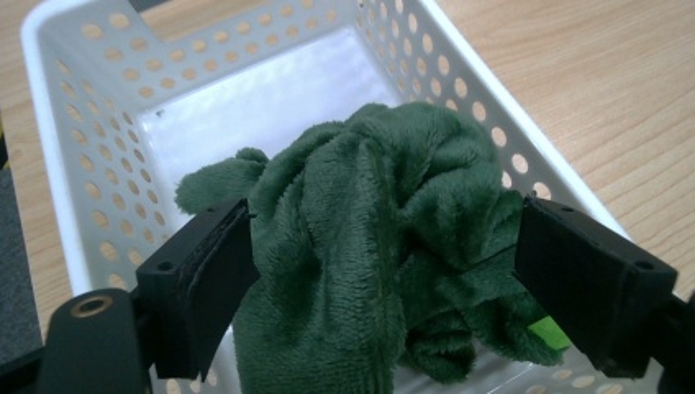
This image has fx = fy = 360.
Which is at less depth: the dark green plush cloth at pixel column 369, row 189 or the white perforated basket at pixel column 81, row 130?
the dark green plush cloth
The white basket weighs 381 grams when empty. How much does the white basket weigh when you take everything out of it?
381 grams
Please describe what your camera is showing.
A crumpled dark green plush cloth lies in a white plastic basket on a light wood-look surface, with my dark gripper fingers on either side.
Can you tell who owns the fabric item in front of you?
No, I can't tell who owns it from the photo.
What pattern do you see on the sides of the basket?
Rows of small holes
